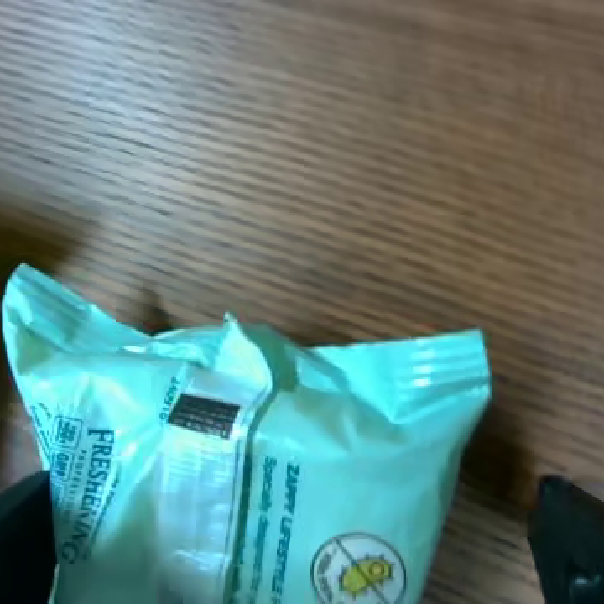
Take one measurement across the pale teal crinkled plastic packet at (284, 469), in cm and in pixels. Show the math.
Real size ≈ 6.2 cm
Opposite edges: (36, 434), (451, 493)
Apparent size = √((451 − 36)² + (493 − 434)²) = 419 px
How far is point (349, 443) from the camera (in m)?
0.07
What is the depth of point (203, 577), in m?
0.07
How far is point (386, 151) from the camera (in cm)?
9.9
